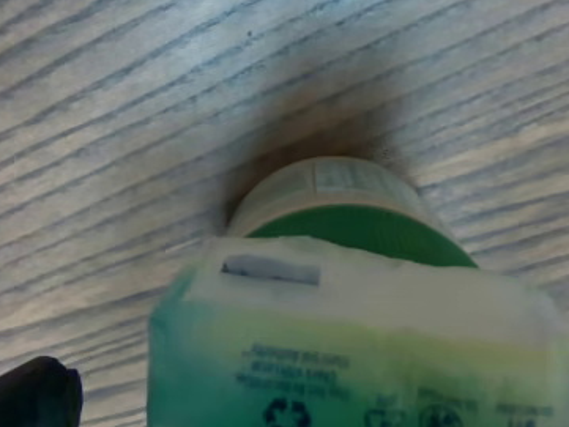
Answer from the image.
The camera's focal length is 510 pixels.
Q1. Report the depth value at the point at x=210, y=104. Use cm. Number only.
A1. 15.4

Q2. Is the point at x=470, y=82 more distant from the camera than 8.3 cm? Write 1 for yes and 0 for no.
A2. 1

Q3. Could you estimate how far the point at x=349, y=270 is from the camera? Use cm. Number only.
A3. 7.3

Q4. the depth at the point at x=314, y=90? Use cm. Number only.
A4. 15.1

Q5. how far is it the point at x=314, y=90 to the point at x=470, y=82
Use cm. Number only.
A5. 4.6

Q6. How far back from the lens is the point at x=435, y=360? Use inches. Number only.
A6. 2.4

